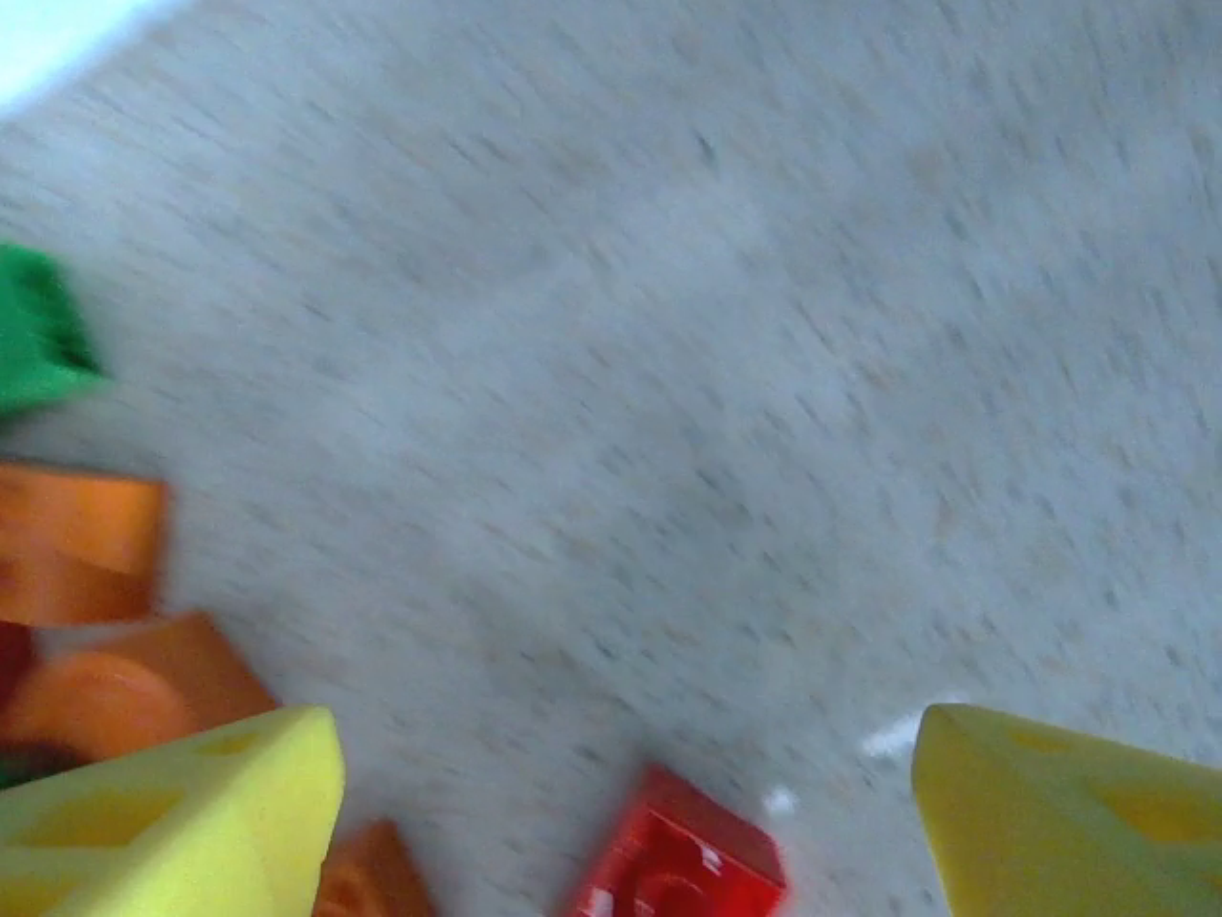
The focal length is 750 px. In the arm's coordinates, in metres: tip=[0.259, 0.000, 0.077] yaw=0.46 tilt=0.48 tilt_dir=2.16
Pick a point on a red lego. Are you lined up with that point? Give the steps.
Red lego: pixel (680, 858)
Where the gripper would land: (645, 631)
Error right in the picture ≈ 0.007 m
Error up in the picture ≈ -0.038 m
Picture right, in the arm's axes = (cos(yaw), sin(yaw)) = (cos(0.46), sin(0.46)) = (0.896, 0.444)
Picture up, in the arm's axes = (-sin(yaw), cos(yaw)) = (-0.444, 0.896)
Move = error right × picture right + error up × picture up = 0.007 × (0.896, 0.444) + (-0.038) × (-0.444, 0.896) = (0.023, -0.031) m
Goal = tip + move = (0.259, 0.000) + (0.023, -0.031) = (0.282, -0.031) m
Distance to move = √(0.023² + (-0.031)²) = 0.039 m
Lined up (within 0.02 m)? 0.039 ≥ 0.02, so no
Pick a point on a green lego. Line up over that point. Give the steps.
Green lego: pixel (48, 363)
Where the gripper would land: (645, 631)
Error right in the picture ≈ -0.124 m
Error up in the picture ≈ 0.059 m
Picture right, in the arm's axes = (cos(yaw), sin(yaw)) = (cos(0.46), sin(0.46)) = (0.896, 0.444)
Picture up, in the arm's axes = (-sin(yaw), cos(yaw)) = (-0.444, 0.896)
Move = error right × picture right + error up × picture up = -0.124 × (0.896, 0.444) + 0.059 × (-0.444, 0.896) = (-0.137, -0.002) m
Goal = tip + move = (0.259, 0.000) + (-0.137, -0.002) = (0.122, -0.002) m
Distance to move = √((-0.137)² + (-0.002)²) = 0.137 m
Lined up before moving (within 0.02 m)? 0.137 ≥ 0.02, so no
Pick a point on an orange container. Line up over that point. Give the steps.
Orange container: pixel (155, 686)
Where the gripper would land: (645, 631)
Error right in the picture ≈ -0.092 m
Error up in the picture ≈ -0.005 m
Picture right, in the arm's axes = (cos(yaw), sin(yaw)) = (cos(0.46), sin(0.46)) = (0.896, 0.444)
Picture up, in the arm's axes = (-sin(yaw), cos(yaw)) = (-0.444, 0.896)
Move = error right × picture right + error up × picture up = -0.092 × (0.896, 0.444) + (-0.005) × (-0.444, 0.896) = (-0.080, -0.045) m
Goal = tip + move = (0.259, 0.000) + (-0.080, -0.045) = (0.179, -0.045) m
Distance to move = √((-0.080)² + (-0.045)²) = 0.092 m
Lined up before moving (within 0.02 m)? 0.092 ≥ 0.02, so no
